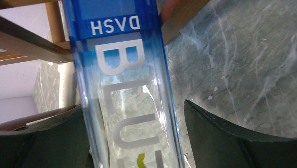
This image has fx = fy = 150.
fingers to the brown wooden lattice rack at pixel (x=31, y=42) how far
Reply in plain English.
The separation between the fingertips and the brown wooden lattice rack at pixel (x=31, y=42) measures 3.9 inches.

